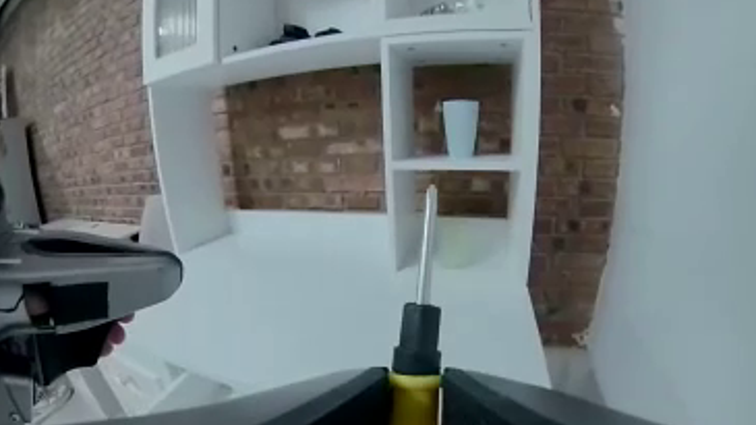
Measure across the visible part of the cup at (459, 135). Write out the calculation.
Physical size ≈ 12.7 cm
Endpoints: (459, 100), (459, 158)
Size in pixels = 158 - 100 = 58 px
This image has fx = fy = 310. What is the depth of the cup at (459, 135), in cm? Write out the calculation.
Depth = focal length * physical size / size in pixels = 310 * 12.7 / 58 = 67.9 cm
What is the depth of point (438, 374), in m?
0.109
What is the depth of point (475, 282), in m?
0.677
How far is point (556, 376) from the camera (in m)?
0.983
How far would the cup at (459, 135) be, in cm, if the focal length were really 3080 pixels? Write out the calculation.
Depth = focal length * physical size / size in pixels = 3080 * 12.7 / 58 = 674.4 cm
